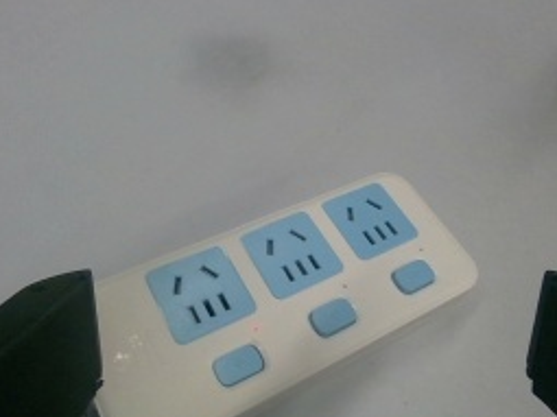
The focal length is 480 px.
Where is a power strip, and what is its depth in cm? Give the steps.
Position in the image: (230, 317)
Endpoints: (215, 238), (296, 383)
Size in pixels = sqrt((296 - 215)**2 + (383 - 238)**2) = 166 px
True size ~ 6.8 cm
Depth = focal length * true size / size in pixels = 480 * 6.8 / 166 = 19.7 cm
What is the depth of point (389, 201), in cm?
22.2
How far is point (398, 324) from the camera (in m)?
0.192
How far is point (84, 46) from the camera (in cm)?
29.2
